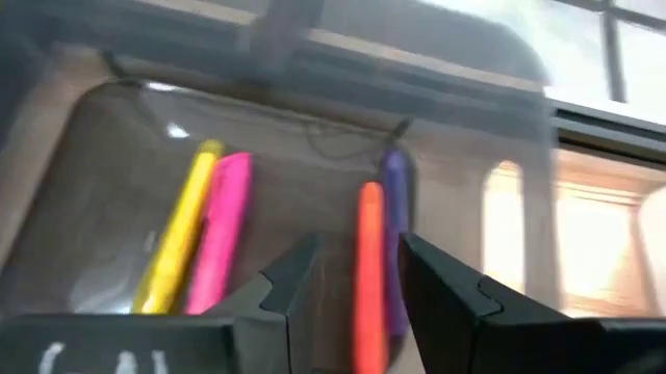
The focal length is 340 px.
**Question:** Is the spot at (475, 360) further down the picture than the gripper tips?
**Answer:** Yes

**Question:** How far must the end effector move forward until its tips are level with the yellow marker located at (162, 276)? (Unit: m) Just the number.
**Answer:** 0.022

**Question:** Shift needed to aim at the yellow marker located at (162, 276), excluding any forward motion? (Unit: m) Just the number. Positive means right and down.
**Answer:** (-0.082, 0.026)

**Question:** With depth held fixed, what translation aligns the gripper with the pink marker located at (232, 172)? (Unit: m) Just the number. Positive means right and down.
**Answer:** (-0.059, -0.008)

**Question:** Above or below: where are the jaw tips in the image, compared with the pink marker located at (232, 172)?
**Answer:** Below

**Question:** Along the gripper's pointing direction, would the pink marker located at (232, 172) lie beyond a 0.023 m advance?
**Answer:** Yes

